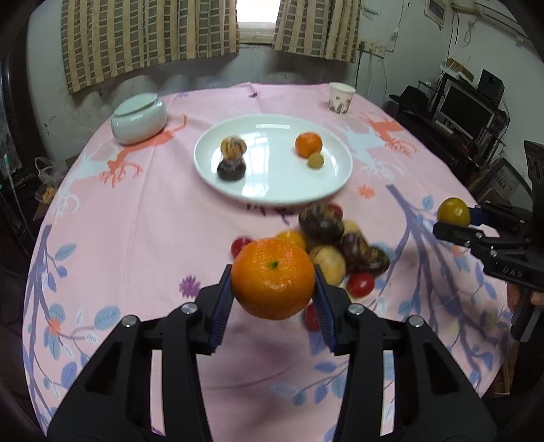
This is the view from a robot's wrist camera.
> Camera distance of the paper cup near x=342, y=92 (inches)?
Roughly 17.3 in.
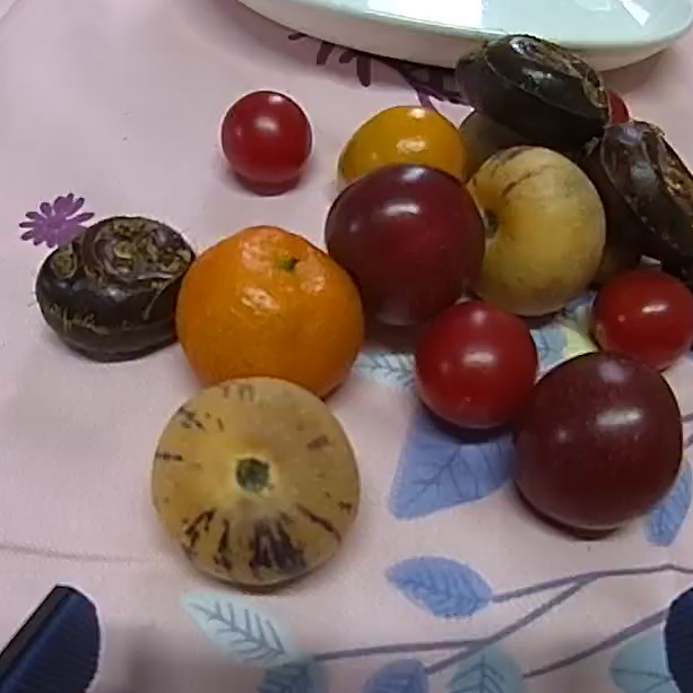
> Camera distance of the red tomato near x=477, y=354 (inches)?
Roughly 6.2 in.
